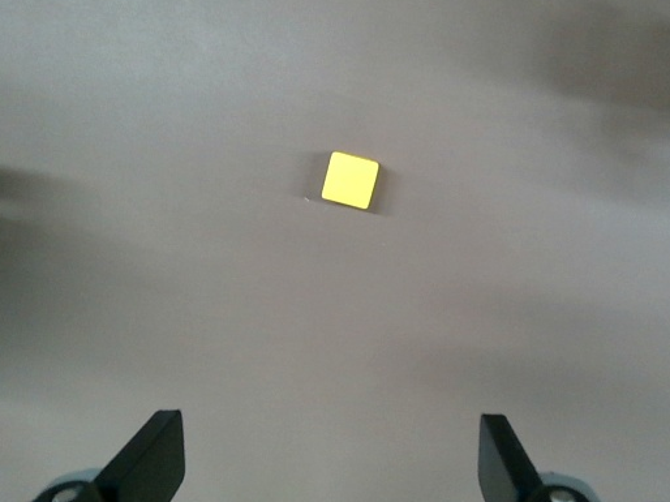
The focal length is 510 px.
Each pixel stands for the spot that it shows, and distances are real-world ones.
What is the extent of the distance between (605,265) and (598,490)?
30.0 centimetres

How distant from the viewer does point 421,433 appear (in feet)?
2.06

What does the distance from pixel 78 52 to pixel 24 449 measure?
0.50 metres

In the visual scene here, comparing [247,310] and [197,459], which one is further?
[197,459]

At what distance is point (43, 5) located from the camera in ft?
1.82

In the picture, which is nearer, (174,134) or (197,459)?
(174,134)

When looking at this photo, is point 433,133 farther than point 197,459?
No

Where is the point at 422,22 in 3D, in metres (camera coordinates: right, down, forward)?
(0.094, -0.244, 0.528)

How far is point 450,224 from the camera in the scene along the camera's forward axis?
0.57 meters

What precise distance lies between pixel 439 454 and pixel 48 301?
0.52 m

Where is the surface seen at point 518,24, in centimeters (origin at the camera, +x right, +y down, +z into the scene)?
(19.6, -24.3, 52.1)

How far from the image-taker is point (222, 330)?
0.62 m

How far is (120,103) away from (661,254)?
0.64 meters

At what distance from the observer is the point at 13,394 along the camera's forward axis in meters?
0.66

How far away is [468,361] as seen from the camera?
0.60 metres

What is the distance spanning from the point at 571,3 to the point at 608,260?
288mm

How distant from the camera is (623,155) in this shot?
21.28 inches

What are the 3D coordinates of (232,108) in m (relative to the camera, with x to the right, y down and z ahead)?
(-0.112, -0.157, 0.563)

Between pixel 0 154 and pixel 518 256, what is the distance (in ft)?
1.98

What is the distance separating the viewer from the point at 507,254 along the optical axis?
22.59 inches

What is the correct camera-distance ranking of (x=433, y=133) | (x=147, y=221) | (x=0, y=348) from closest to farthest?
(x=433, y=133) → (x=147, y=221) → (x=0, y=348)

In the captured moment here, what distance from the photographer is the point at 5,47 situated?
0.57 meters

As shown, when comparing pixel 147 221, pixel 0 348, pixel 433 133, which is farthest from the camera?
pixel 0 348
